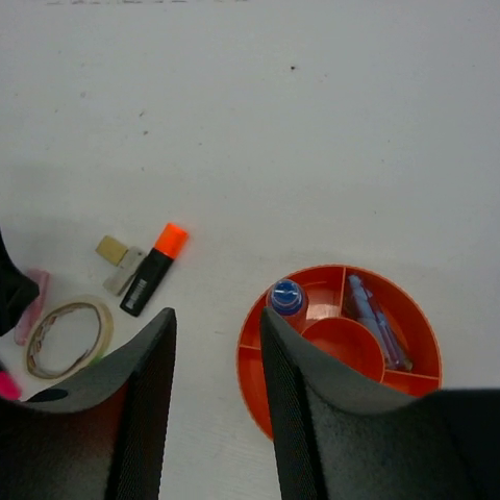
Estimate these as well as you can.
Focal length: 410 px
<question>How wide do my fingers need to spread to hold the upright blue-capped marker located at (286, 298)?</question>
<answer>24 mm</answer>
<question>Okay, and how long is the orange-tipped highlighter located at (149, 269)?</question>
<answer>105 mm</answer>
<question>Now determine: the orange-tipped highlighter located at (149, 269) or the upright blue-capped marker located at (286, 298), which is farther from the camera?</question>
<answer>the orange-tipped highlighter</answer>
<question>Let's figure out how wide the orange-tipped highlighter located at (149, 269) is.</question>
<answer>29 mm</answer>
<question>Camera-to-blue-white pen located at (370, 326) range?</question>
<answer>309 mm</answer>
